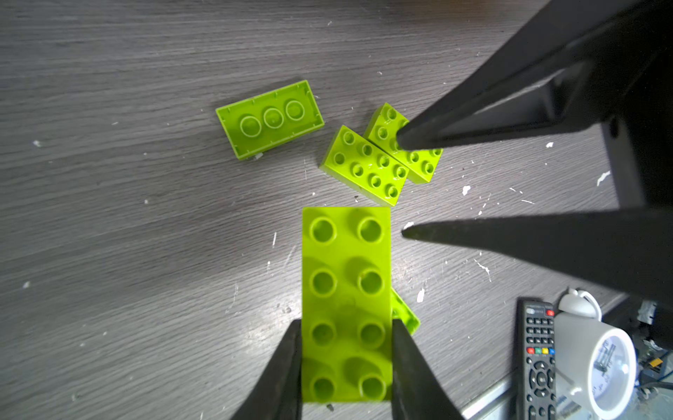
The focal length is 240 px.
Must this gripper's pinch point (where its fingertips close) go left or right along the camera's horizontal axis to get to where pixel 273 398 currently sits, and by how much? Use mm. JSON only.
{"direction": "left", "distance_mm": 17}

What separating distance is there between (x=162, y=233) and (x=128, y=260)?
0.022 m

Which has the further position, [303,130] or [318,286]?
[303,130]

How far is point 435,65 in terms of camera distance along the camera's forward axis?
220 mm

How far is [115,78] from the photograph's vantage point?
0.141 m

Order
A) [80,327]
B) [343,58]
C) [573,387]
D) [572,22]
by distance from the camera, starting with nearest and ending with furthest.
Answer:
[572,22]
[80,327]
[343,58]
[573,387]

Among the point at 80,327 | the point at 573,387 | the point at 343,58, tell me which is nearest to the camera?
the point at 80,327

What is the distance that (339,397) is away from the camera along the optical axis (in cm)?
7.8

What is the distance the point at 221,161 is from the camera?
16.1 cm

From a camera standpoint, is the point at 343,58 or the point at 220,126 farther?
the point at 343,58

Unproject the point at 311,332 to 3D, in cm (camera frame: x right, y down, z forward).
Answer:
(-1.1, 4.1, 7.8)

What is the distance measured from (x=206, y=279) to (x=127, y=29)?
0.153m

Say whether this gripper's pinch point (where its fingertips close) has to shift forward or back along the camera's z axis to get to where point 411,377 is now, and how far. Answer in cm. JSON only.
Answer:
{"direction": "back", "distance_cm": 3.0}

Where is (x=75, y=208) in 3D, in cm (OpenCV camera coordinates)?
(-15.5, 0.4, 13.5)

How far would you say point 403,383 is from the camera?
66 millimetres

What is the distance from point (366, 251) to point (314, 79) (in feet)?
0.487

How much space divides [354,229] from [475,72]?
0.213 feet

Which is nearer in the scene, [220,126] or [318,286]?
[318,286]

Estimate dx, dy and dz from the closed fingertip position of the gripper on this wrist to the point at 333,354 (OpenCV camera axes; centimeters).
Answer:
(-0.3, -0.3, -1.5)

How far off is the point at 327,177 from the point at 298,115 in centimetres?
4.8

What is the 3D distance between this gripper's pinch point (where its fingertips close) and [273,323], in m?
0.099

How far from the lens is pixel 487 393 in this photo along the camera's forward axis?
24.1cm

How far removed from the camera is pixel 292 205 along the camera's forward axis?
6.96 inches

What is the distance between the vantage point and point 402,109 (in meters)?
0.208

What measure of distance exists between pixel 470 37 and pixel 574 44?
21.5 cm

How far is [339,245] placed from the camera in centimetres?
8.1

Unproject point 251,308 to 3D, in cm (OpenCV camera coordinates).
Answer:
(-6.7, 7.2, 16.7)
